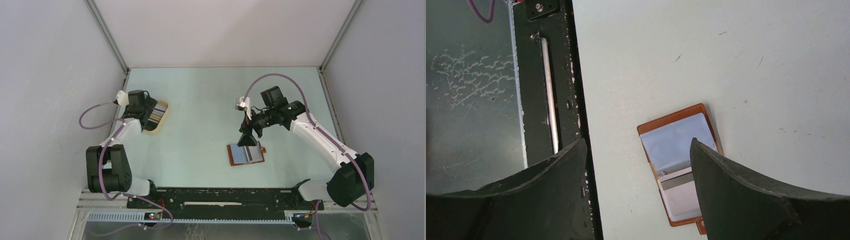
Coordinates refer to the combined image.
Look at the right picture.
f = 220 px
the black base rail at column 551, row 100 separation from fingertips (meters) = 0.29
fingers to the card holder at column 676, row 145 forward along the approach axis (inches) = 3
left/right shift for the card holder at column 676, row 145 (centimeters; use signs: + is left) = -5
